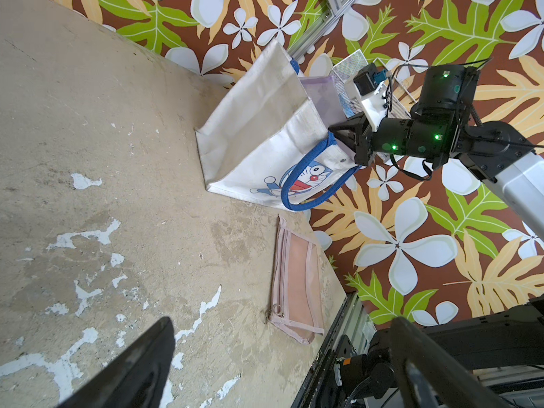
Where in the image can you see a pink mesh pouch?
(296, 279)

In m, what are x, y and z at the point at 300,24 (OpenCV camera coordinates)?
(0.088, -0.508, 0.682)

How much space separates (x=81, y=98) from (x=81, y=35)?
14.3 cm

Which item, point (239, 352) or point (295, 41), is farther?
point (295, 41)

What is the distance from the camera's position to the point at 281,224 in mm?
557

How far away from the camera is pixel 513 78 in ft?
1.618

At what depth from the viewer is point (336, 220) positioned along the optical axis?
0.740 m

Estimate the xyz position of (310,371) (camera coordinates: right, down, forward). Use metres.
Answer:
(0.071, 0.282, 0.410)

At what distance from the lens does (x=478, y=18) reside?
0.518 meters

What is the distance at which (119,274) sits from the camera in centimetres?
26.4

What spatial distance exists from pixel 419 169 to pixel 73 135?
2.369 feet

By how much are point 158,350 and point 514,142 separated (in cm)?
42.5

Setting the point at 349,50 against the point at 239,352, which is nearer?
the point at 239,352

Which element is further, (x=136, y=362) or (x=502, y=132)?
(x=502, y=132)

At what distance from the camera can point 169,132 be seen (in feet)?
1.430

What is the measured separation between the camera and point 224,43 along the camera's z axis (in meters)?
0.620

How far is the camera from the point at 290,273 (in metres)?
0.483

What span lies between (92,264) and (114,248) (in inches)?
1.05
